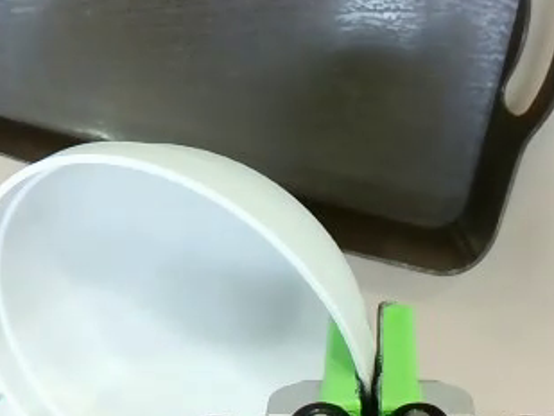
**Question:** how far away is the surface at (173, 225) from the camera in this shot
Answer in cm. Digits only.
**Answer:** 16.3

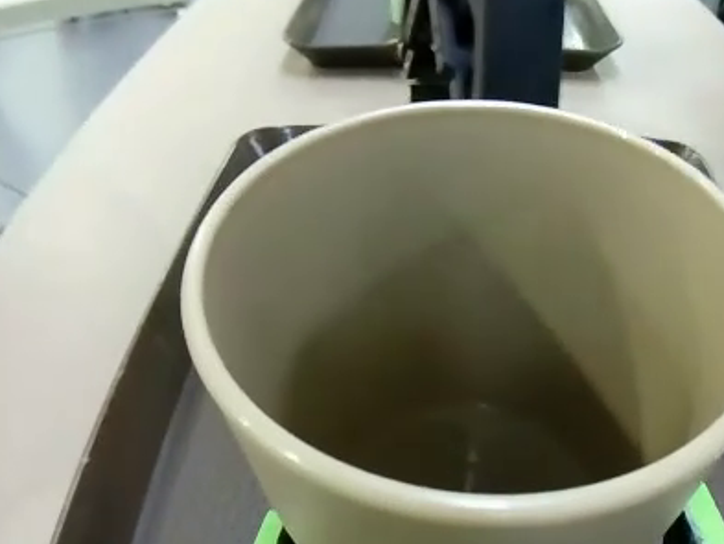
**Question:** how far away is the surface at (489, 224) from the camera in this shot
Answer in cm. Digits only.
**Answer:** 12.6

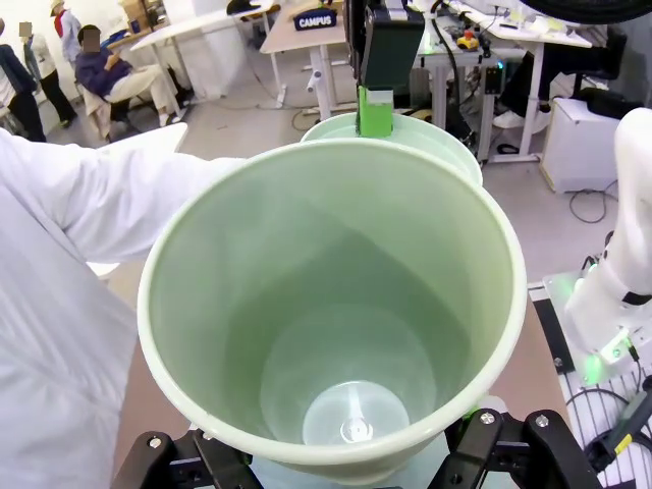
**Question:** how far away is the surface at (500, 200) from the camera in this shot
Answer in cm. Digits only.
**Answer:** 185.7

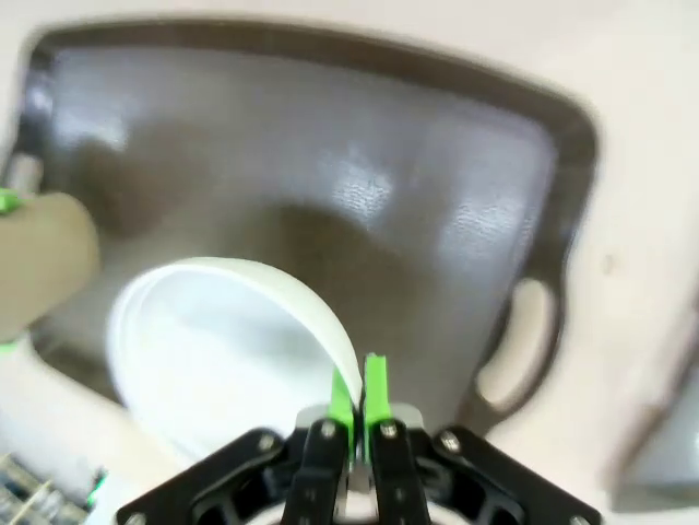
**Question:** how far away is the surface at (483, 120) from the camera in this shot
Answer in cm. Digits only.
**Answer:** 19.9

